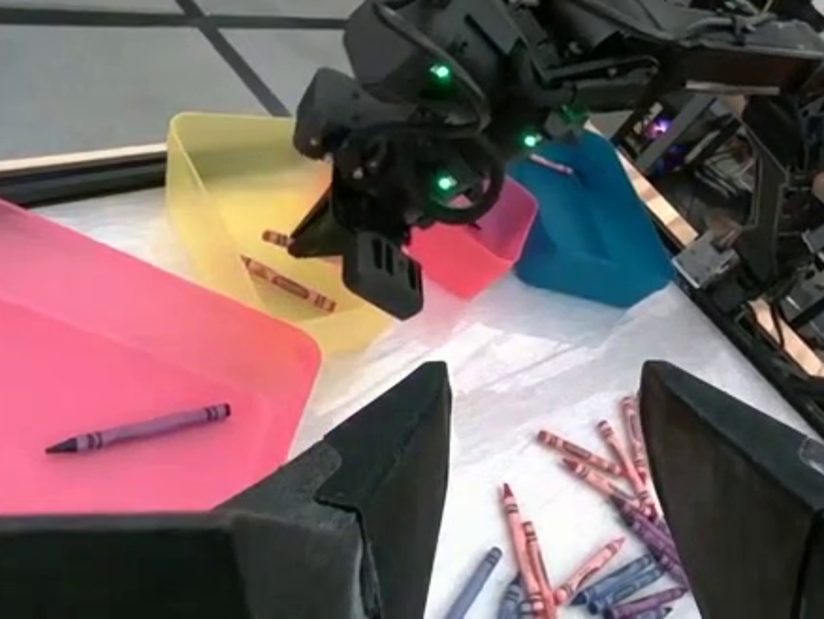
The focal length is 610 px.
If the blue crayon @ 636,582 were nudged toward the picture's centre line, which way would it travel, right or left?
[A] right
[B] left
[B]
From the camera's view, which of left or right makes the statement 'the blue-grey crayon @ 476,580 lies to the ___ of the purple crayon @ 93,441' true?
[A] left
[B] right
[B]
Does the blue crayon @ 636,582 lie within pixel columns 0 to width / 2?
[A] no
[B] yes
[A]
Which way, left or right in the camera's view, would the purple crayon @ 93,441 move if kicked on the side turned away from the red crayon @ 602,555?
[A] left
[B] right
[B]
For an observer way out past the blue crayon @ 636,582 and the purple crayon @ 93,441, facing the camera, which would be the background object, the blue crayon @ 636,582 or the purple crayon @ 93,441?
[A] the purple crayon
[B] the blue crayon
[A]
